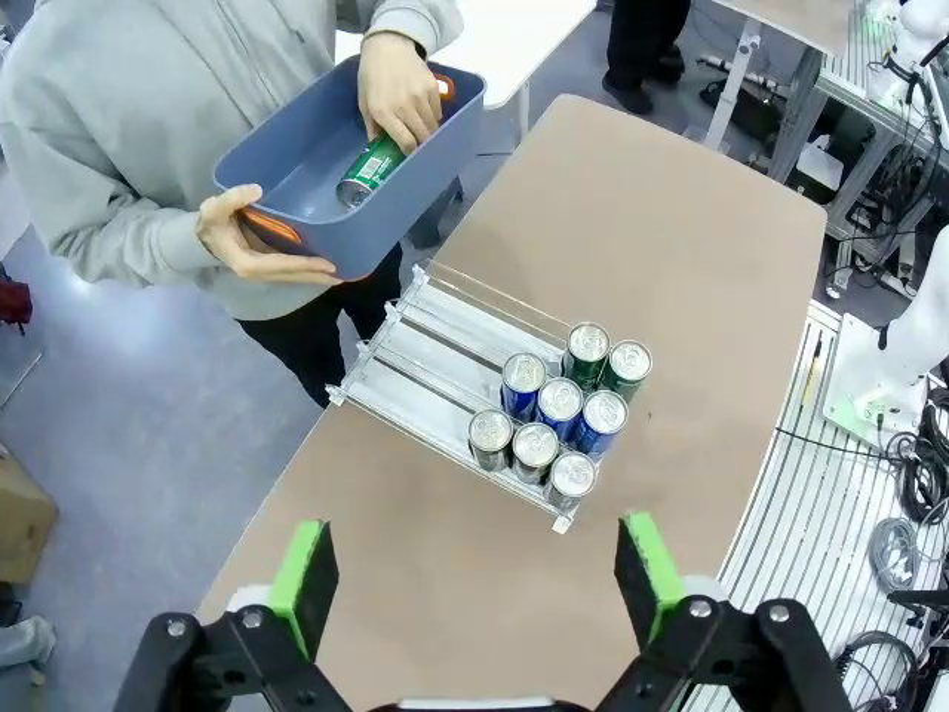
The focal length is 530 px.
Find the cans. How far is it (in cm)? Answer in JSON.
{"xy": [559, 405], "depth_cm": 59.2}
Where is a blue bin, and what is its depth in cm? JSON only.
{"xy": [304, 149], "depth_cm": 59.5}
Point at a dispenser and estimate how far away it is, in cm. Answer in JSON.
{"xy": [432, 338], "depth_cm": 78.8}
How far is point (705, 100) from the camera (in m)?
2.27
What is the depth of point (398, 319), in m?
0.80
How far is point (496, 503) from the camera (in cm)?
69.1
